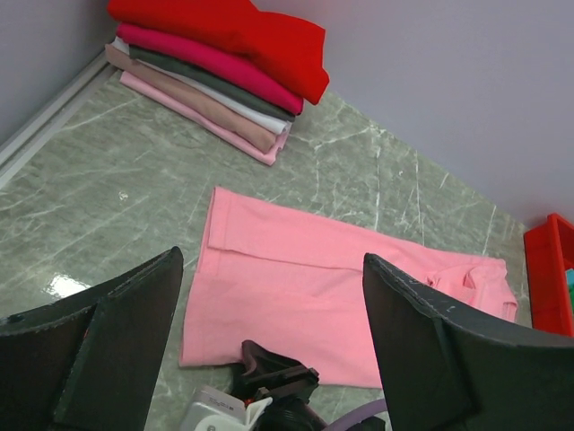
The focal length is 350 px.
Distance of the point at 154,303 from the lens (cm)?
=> 11.9
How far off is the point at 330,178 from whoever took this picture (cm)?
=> 60.2
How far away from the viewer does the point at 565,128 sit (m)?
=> 0.621
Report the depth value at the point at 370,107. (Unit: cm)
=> 70.0
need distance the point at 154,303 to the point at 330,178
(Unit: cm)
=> 50.7
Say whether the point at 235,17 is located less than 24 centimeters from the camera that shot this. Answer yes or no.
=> No.
